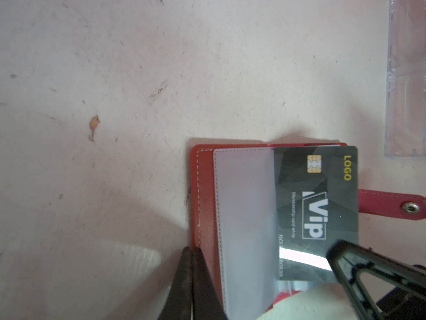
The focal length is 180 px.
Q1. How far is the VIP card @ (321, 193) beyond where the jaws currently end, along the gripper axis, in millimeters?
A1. 33 mm or so.

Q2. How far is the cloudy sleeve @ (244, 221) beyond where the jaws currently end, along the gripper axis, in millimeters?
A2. 13 mm or so.

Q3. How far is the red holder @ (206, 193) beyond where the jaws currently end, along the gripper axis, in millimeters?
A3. 12 mm or so.

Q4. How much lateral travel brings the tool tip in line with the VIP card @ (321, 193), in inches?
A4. Maybe 3 in right.

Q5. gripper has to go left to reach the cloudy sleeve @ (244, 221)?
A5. No.

